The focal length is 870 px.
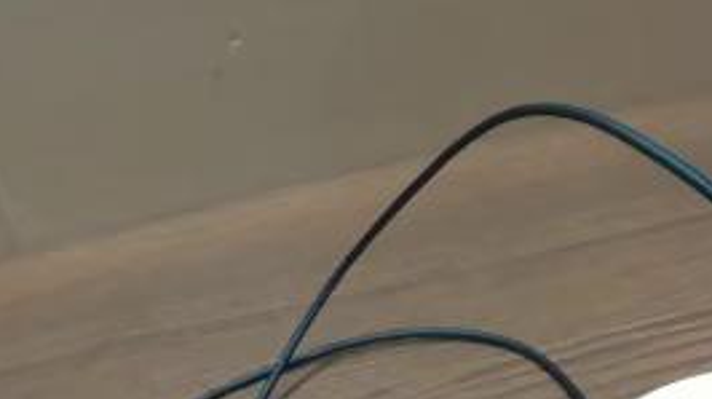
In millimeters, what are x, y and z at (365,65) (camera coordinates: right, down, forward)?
(5, -94, 618)

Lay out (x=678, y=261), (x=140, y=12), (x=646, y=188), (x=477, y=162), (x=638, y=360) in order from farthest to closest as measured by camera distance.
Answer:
(x=477, y=162) > (x=140, y=12) > (x=646, y=188) > (x=678, y=261) > (x=638, y=360)

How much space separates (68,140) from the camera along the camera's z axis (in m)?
0.60

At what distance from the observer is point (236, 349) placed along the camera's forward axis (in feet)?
1.52

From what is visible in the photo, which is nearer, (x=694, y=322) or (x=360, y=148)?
(x=694, y=322)

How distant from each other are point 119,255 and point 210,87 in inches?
5.28

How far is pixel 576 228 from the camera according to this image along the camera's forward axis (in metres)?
0.51

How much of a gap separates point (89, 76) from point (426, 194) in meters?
0.25

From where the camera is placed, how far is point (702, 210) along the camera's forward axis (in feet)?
1.66

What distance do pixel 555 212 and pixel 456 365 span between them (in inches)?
6.03

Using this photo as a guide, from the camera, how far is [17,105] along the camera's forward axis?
0.59 metres

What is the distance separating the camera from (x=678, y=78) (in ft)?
2.16

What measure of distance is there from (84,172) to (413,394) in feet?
1.07

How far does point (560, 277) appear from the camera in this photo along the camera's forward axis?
1.541 feet

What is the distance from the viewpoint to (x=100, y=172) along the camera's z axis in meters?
0.62

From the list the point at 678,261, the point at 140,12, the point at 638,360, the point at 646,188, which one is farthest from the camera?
the point at 140,12

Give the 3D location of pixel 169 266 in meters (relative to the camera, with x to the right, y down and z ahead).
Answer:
(-0.124, 0.044, 0.567)

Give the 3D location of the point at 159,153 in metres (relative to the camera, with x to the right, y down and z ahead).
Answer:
(-0.143, -0.033, 0.619)

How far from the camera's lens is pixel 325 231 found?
0.57 m

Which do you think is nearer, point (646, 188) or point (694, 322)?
point (694, 322)

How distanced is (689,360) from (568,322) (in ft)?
0.20

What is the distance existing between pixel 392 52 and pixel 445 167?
0.09m
